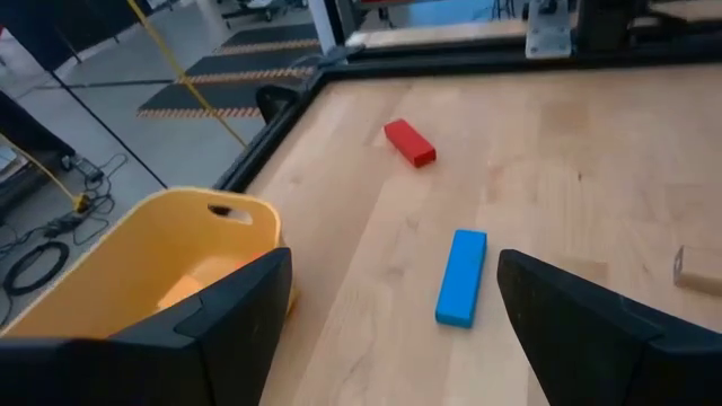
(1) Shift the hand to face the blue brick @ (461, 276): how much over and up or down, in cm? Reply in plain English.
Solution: 5.9 cm to the right and 8.0 cm down, then it's aligned.
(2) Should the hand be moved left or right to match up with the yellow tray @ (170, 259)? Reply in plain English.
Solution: Left.
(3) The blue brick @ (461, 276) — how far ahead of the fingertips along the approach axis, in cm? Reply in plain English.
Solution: Roughly 13.2 cm.
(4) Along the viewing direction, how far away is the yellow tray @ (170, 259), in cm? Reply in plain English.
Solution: 32.1 cm or so.
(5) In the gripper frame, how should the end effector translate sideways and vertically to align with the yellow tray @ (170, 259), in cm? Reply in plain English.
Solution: The sideways and vertical offset from the gripper's axis to the yellow tray @ (170, 259) is 18.1 cm to the left and 9.8 cm down.
